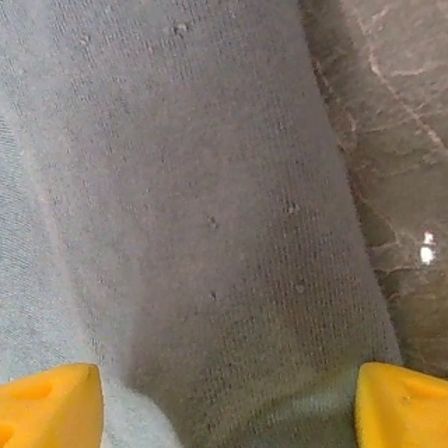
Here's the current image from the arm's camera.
Q1. In a straight line, how far is the cloth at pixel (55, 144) from the fingertips? Report lengths in mm. Digits only.
A1. 51

